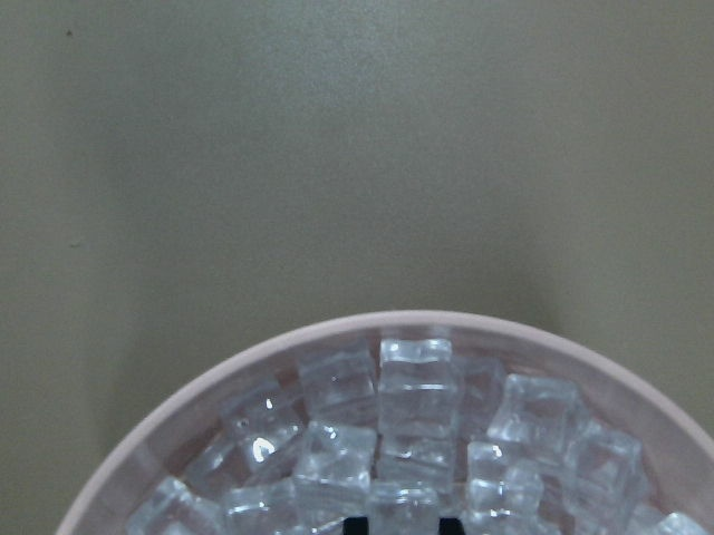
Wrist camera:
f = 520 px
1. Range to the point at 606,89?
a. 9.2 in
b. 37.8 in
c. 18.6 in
a
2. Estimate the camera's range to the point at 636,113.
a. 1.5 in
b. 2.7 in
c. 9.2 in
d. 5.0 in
c
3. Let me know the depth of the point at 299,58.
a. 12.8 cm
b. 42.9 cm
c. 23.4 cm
c
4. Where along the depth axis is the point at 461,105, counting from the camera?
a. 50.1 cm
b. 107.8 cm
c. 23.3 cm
c
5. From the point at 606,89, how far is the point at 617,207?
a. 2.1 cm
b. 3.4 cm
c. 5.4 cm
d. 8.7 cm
c
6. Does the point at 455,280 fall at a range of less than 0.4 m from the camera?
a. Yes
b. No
a
